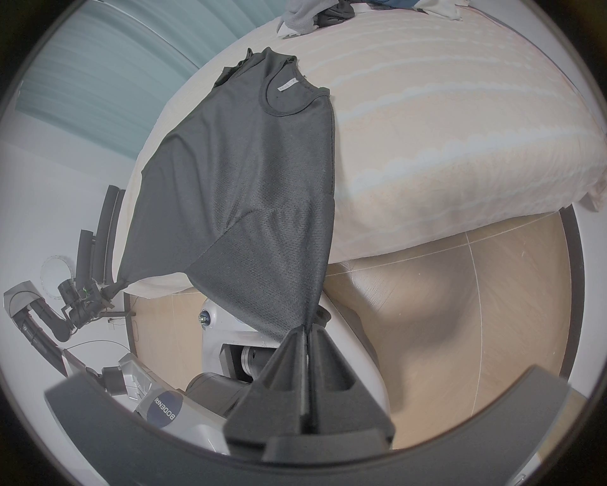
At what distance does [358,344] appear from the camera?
0.277 m

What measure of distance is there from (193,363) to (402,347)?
114.9cm

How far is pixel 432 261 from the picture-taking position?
414mm

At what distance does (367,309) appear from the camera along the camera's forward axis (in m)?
0.467

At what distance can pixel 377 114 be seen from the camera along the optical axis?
0.124 m

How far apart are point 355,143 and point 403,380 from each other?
628mm

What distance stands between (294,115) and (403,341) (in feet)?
1.956

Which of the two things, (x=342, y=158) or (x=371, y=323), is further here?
(x=371, y=323)

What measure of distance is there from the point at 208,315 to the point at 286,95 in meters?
0.501

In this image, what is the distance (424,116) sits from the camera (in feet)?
0.344

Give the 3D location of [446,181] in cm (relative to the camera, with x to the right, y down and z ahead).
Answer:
(12.8, -5.5, 11.1)

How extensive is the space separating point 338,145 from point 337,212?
2.48 inches

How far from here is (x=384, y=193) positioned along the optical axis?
0.129 metres

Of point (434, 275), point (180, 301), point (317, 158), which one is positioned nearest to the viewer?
point (317, 158)

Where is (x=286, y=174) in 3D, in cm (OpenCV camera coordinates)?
(-1.6, -6.7, 15.4)

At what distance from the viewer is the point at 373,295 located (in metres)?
0.468

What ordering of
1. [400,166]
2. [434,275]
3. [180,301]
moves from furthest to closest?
[180,301] > [434,275] > [400,166]

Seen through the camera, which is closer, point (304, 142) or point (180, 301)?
point (304, 142)

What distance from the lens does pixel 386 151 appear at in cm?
11.9

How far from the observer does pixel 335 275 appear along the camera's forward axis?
53.0cm

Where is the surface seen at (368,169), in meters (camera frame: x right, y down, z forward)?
(0.055, -0.062, 0.125)

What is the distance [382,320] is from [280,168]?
499 mm

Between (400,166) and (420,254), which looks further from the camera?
(420,254)
